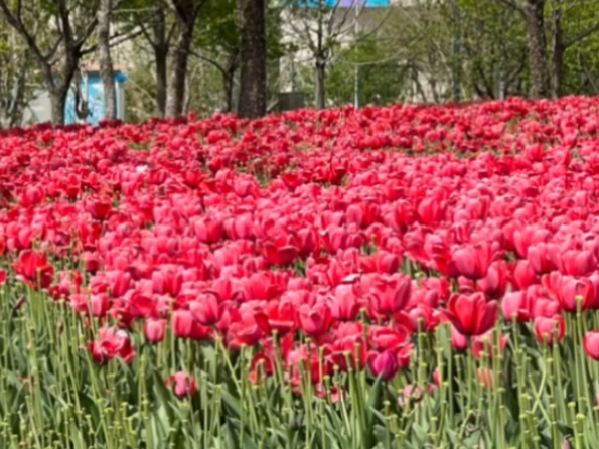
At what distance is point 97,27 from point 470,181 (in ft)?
106

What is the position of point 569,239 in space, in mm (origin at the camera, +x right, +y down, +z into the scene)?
(795, 43, 4408)

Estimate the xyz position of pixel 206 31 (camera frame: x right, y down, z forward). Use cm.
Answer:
(-266, -554, 4296)

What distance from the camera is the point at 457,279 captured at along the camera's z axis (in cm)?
482

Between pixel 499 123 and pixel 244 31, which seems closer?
pixel 499 123

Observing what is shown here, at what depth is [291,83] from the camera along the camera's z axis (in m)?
56.8

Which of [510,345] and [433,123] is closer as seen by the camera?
[510,345]

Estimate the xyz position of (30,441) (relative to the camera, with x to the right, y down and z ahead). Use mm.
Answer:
(-693, 559, 3909)

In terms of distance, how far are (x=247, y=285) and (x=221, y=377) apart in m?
0.37

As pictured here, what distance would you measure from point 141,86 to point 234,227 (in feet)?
194

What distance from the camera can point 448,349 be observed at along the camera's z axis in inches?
166

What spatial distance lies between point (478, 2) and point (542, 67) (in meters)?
21.0

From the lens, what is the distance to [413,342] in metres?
4.38

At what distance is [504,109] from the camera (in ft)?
46.3

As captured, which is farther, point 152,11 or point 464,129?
point 152,11

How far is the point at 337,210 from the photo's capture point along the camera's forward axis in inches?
251

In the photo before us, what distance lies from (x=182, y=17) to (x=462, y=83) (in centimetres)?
2872

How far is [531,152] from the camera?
8965 millimetres

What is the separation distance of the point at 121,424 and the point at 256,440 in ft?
1.12

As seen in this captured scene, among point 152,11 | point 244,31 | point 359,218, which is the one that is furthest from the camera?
point 152,11

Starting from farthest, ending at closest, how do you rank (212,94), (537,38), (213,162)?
(212,94)
(537,38)
(213,162)

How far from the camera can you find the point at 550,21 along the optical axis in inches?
1807

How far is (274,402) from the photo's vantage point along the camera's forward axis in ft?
14.3
